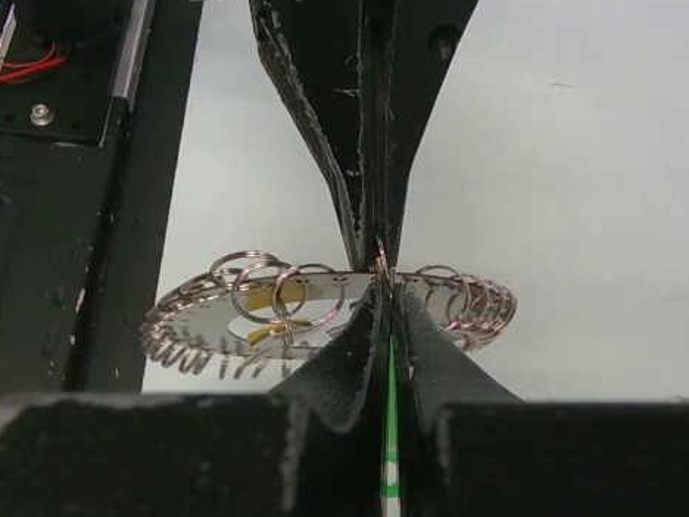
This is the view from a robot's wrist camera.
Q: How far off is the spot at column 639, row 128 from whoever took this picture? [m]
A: The depth is 0.492 m.
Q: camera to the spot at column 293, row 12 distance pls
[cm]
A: I'd say 11.3 cm.
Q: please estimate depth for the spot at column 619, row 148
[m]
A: I'd say 0.479 m.
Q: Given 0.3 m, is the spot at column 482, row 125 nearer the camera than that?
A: No.
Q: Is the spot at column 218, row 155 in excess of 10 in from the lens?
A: Yes.
